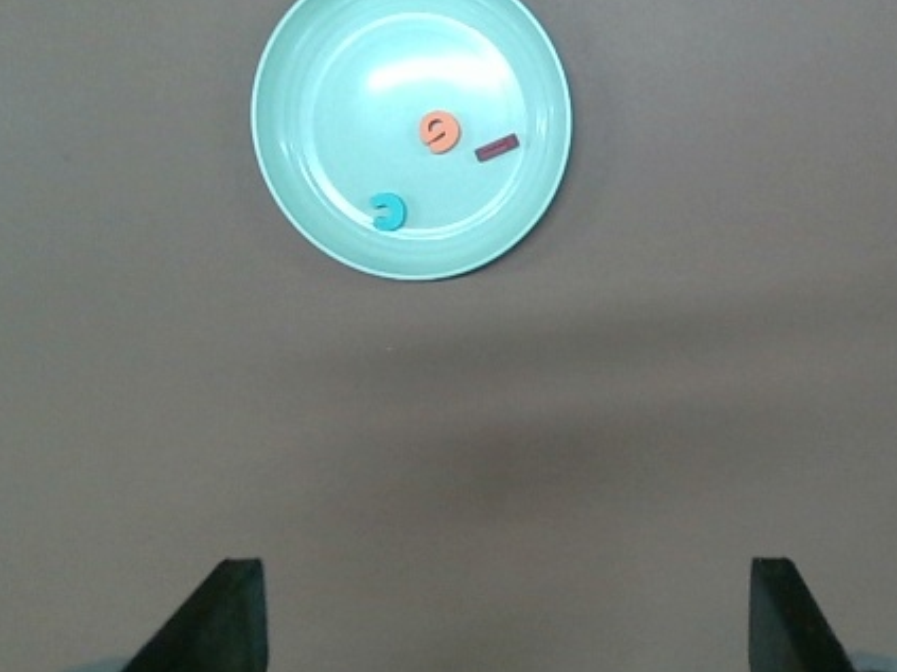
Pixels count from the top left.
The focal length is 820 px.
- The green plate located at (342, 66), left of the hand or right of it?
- Left.
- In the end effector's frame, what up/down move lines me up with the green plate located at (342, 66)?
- 0.156 meters up.
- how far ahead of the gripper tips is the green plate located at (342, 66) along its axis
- 0.370 meters.
